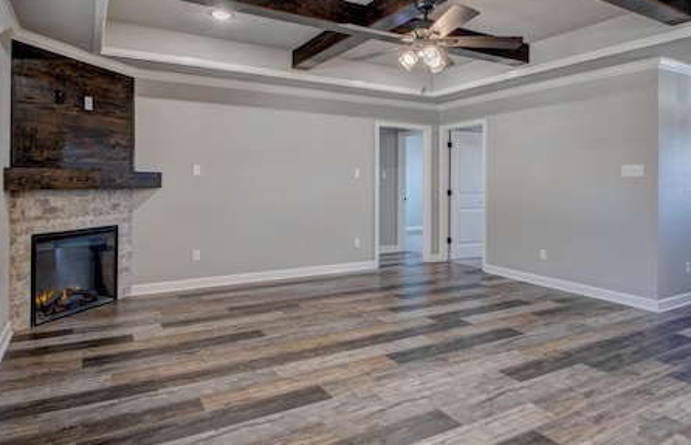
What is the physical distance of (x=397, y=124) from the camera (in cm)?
689

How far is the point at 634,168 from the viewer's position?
4.64 meters

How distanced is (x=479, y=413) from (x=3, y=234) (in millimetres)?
3556

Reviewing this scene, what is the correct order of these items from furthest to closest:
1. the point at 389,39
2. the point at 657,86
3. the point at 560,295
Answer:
the point at 560,295
the point at 657,86
the point at 389,39

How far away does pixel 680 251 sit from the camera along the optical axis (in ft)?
15.5

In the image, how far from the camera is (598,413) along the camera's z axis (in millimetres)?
2629

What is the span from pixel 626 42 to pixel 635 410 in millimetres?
3108

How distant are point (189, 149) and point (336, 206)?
199 centimetres

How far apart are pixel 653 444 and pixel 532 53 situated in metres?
3.93

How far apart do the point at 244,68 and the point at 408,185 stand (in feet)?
21.6

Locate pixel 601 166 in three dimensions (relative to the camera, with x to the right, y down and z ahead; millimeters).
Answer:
(2697, -588, 4961)

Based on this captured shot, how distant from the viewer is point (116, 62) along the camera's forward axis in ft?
16.0

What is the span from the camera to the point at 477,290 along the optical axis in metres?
5.46

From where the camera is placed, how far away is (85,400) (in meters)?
2.90

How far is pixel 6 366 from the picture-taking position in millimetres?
3391

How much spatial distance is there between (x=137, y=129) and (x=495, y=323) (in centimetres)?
405

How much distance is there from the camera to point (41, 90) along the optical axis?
13.6ft

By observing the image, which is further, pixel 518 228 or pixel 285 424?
pixel 518 228

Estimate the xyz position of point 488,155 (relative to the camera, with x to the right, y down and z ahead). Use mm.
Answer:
(1922, -897, 6391)

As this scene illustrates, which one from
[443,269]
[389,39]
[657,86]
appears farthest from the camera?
[443,269]

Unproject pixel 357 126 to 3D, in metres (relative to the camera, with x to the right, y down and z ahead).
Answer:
(0.17, -1.31, 6.53)

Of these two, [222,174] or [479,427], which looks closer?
[479,427]

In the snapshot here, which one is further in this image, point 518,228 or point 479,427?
point 518,228
